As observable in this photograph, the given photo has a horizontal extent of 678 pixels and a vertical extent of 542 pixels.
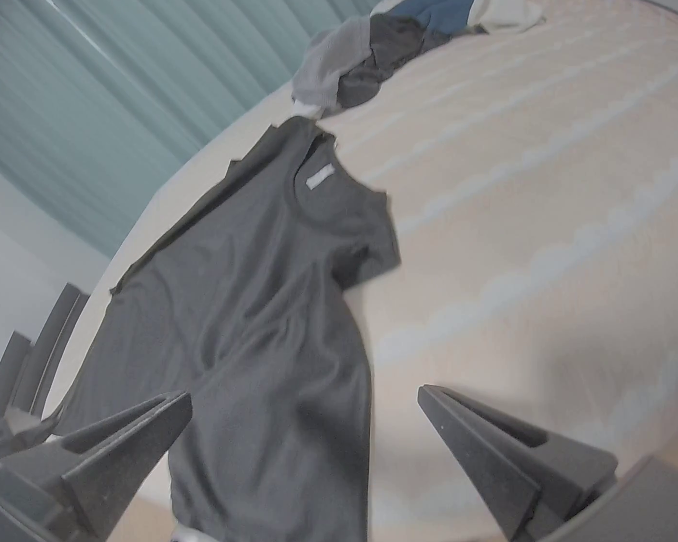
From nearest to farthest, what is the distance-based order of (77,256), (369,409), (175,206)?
1. (369,409)
2. (175,206)
3. (77,256)

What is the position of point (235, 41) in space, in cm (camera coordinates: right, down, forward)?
(-52.4, -129.3, 99.9)

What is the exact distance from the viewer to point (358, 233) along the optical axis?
0.606ft

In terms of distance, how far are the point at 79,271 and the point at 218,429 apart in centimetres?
270.8

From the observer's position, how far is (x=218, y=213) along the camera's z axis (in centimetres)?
35.3

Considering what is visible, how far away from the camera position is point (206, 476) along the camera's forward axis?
118 mm

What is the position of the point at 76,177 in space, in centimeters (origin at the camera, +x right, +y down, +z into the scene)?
(-201.6, -75.1, 121.5)

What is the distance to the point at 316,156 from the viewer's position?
293mm

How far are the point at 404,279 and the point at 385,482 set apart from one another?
0.105 meters

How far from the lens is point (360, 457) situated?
10.0 cm

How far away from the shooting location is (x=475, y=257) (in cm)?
13.1

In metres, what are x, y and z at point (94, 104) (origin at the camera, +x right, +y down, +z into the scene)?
(-1.538, -1.109, 0.937)

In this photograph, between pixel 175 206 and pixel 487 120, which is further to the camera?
pixel 175 206

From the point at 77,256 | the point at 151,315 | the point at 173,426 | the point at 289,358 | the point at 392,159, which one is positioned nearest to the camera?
the point at 173,426

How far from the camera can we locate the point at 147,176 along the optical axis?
1.427 metres

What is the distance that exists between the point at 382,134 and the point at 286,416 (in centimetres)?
27.5

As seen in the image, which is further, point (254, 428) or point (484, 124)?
point (484, 124)

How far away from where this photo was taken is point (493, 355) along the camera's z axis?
101 mm

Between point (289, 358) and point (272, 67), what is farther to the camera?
point (272, 67)

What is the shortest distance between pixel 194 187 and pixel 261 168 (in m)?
0.370

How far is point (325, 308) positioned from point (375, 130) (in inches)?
8.86

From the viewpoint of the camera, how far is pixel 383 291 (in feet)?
0.491

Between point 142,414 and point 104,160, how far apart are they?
2176 mm
